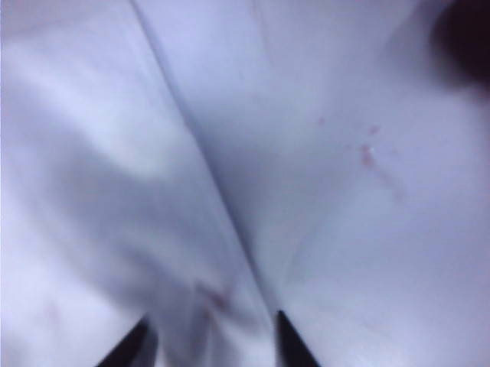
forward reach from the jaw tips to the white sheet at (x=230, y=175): 27 mm
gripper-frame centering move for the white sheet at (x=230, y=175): right: 3 mm, up: 30 mm
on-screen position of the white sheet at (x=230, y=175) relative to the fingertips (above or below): above
